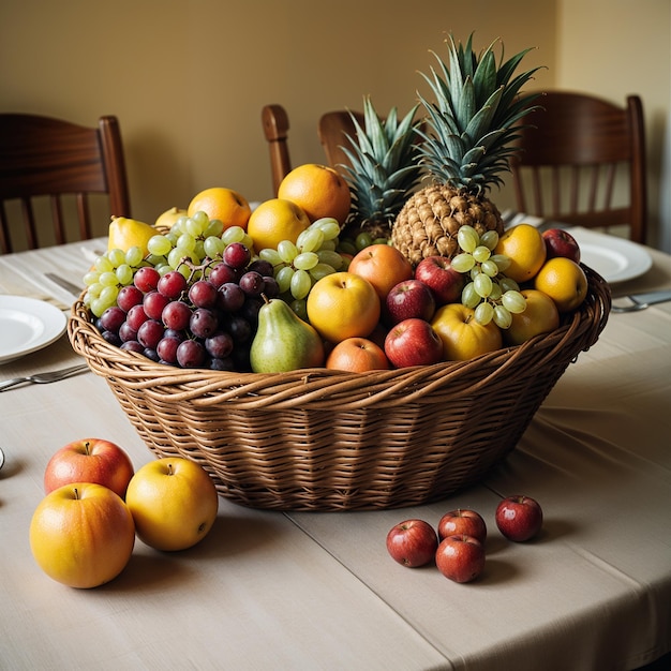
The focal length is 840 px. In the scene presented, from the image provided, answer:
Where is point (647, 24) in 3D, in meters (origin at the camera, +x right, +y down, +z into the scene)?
(1.03, -1.03, 2.79)

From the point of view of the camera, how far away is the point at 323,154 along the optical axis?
2877 mm

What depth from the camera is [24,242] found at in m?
2.48

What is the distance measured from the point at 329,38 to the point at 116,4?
2.28 feet

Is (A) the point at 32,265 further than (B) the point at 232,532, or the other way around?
(A) the point at 32,265

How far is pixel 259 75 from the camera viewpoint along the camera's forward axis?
2670 millimetres

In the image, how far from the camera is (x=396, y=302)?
91 centimetres

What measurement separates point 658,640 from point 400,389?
33 centimetres

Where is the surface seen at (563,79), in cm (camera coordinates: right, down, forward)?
(86, -97, 320)

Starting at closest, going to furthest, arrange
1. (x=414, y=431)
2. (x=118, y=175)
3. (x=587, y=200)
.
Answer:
1. (x=414, y=431)
2. (x=118, y=175)
3. (x=587, y=200)

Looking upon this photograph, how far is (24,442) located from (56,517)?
34 cm

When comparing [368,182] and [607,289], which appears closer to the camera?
[607,289]

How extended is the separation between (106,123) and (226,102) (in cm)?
66

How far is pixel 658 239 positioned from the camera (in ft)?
9.64

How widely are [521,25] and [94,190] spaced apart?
1.76 meters

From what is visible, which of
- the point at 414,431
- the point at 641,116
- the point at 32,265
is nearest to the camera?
the point at 414,431

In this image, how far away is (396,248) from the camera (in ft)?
3.51

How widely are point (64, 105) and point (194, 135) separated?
1.33 feet

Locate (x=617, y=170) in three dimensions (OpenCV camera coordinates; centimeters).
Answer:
(104, -61, 310)

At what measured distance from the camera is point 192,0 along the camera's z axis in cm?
248

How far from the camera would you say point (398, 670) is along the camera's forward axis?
668 millimetres

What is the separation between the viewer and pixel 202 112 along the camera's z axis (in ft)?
8.61

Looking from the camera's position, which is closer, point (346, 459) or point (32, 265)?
point (346, 459)
